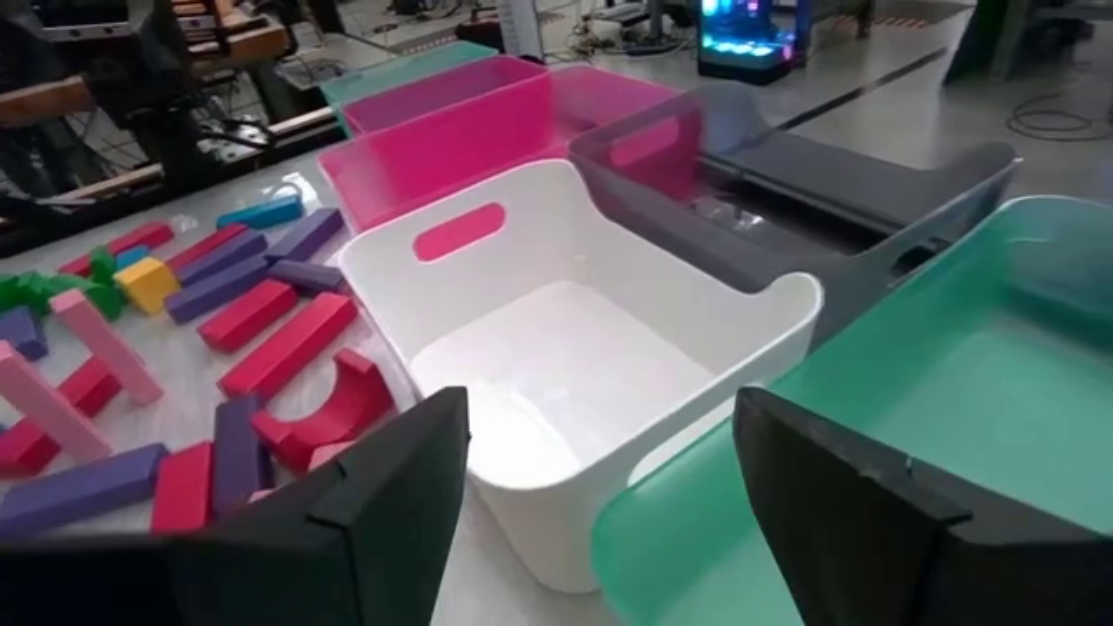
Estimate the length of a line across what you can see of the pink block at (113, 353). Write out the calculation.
True size ~ 7.6 cm
Edge pixels: (60, 294), (154, 398)
Apparent size = sqrt((154 - 60)**2 + (398 - 294)**2) = 140 px
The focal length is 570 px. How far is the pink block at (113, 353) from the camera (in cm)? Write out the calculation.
Distance = focal length * true size / apparent size = 570 * 7.6 / 140 = 30.9 cm
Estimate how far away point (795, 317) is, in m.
0.213
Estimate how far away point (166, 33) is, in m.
0.460
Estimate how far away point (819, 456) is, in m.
0.079
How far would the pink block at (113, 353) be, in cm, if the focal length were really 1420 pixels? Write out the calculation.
Distance = focal length * true size / apparent size = 1420 * 7.6 / 140 = 77.1 cm
